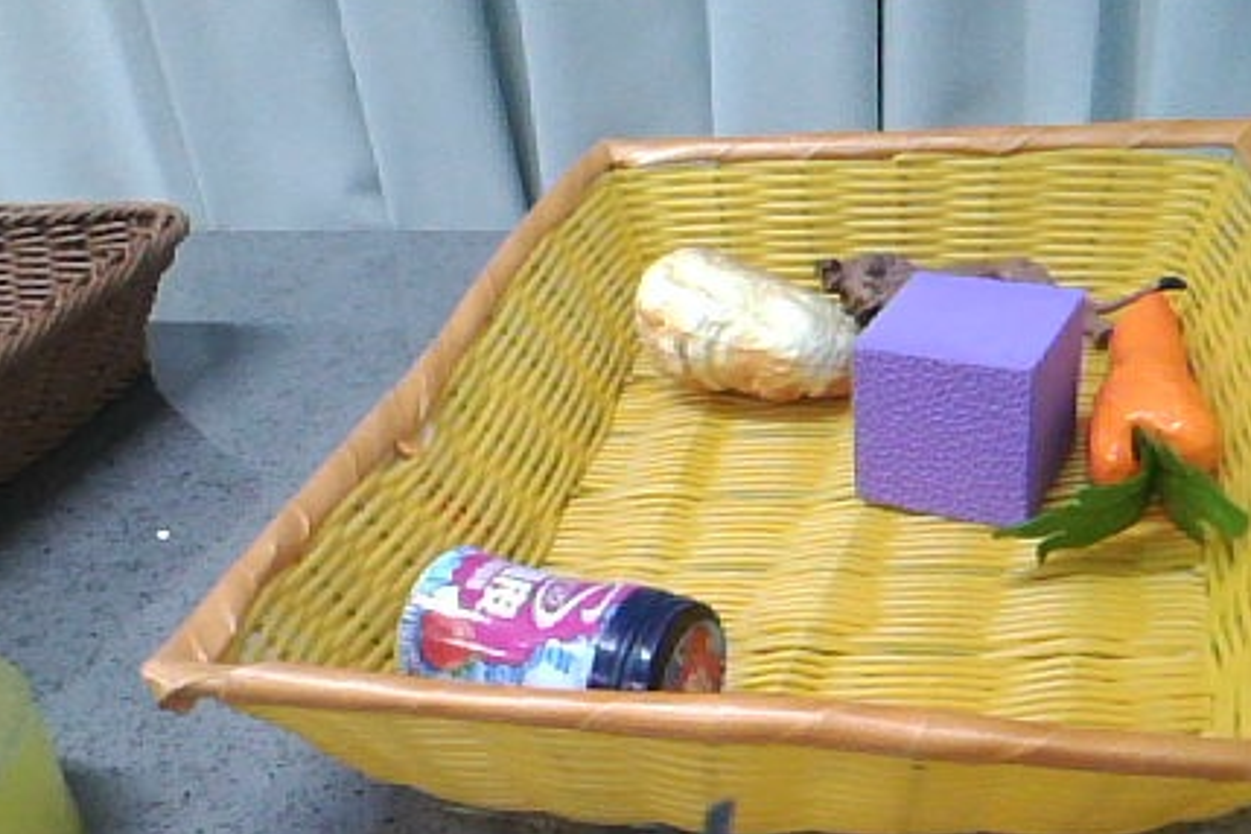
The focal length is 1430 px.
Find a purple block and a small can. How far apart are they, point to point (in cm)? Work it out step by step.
Purple block: at (969, 365), depth ≈ 44.3 cm
Small can: at (488, 616), depth ≈ 37.1 cm
Offset across the image ≈ 15.9 cm
Depth offset = 44.3 − 37.1 = 7.2 cm
Straight-line distance = √(offset across the image² + depth offset²) = √(15.9² + 7.2²) = 17.5 cm
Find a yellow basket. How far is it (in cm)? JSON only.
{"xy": [928, 680], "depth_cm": 40.9}
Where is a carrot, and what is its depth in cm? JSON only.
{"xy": [1150, 395], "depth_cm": 45.6}
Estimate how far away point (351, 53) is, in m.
0.768
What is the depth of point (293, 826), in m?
0.393
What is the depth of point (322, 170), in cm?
81.8
